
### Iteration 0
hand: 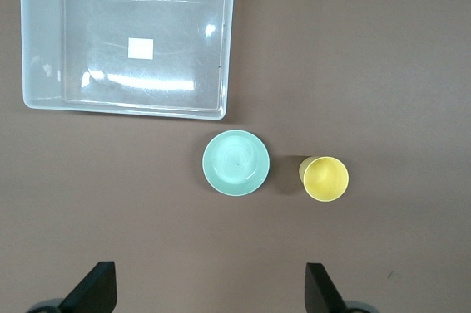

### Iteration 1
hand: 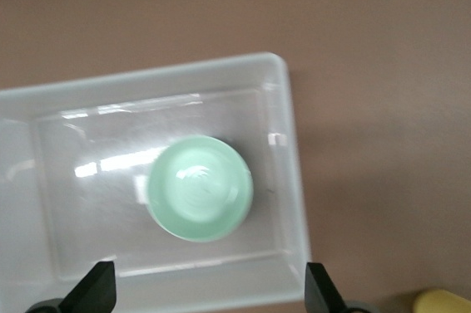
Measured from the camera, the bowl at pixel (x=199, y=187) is 40.7cm away.
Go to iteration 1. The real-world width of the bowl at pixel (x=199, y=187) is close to 12.7cm.
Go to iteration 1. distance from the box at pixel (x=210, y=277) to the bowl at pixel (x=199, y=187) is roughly 10.9cm
